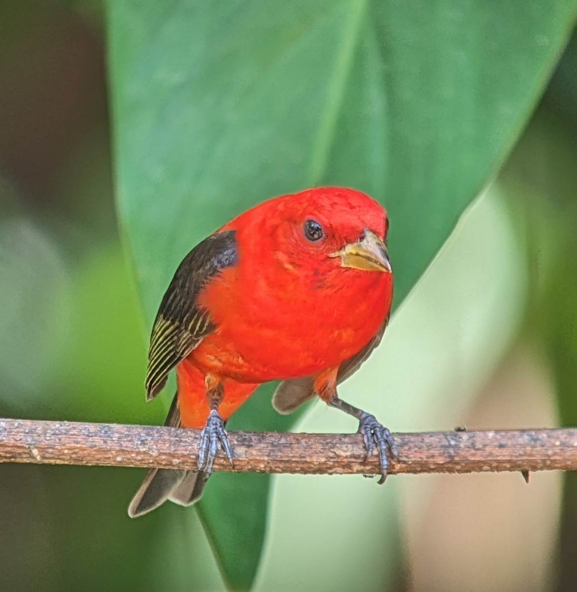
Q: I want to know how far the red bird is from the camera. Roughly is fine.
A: roughly 0.41 meters
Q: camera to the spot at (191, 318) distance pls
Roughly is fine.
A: roughly 0.43 meters
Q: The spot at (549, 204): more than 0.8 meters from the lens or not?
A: no
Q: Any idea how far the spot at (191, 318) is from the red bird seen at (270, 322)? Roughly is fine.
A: roughly 0.03 meters
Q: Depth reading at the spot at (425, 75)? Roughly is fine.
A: roughly 0.45 meters
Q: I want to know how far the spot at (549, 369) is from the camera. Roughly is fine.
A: roughly 0.52 meters
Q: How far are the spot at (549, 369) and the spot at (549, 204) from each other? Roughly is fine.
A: roughly 0.07 meters
